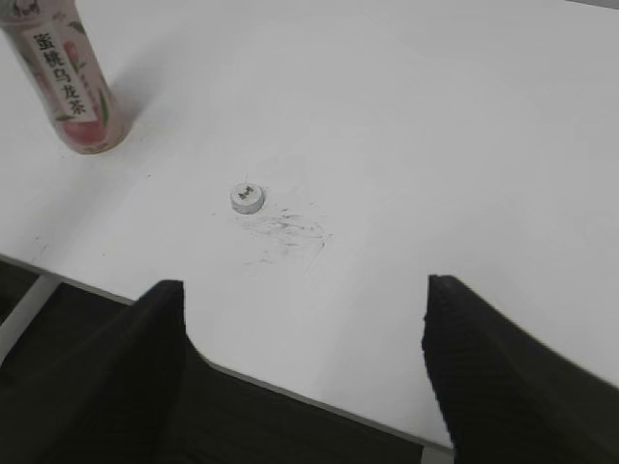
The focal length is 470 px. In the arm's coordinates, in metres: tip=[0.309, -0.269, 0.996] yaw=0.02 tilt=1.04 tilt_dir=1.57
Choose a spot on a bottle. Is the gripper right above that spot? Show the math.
Bottle: pixel (44, 29)
Where the gripper would land: (295, 458)
Error right in the image ≈ -0.194 m
Error up in the image ≈ 0.286 m
Image right, in the arm's axes = (cos(yaw), sin(yaw)) = (cos(0.02), sin(0.02)) = (1.000, 0.020)
Image up, in the arm's axes = (-sin(yaw), cos(yaw)) = (-0.020, 1.000)
Move = error right × image right + error up × image up = -0.194 × (1.000, 0.020) + 0.286 × (-0.020, 1.000) = (-0.200, 0.282) m
Goal = tip + move = (0.309, -0.269) + (-0.200, 0.282) = (0.109, 0.013) m
Length of the move = √((-0.200)² + 0.282²) = 0.346 m
Lined up (within 0.02 m)? 0.346 ≥ 0.02, so no
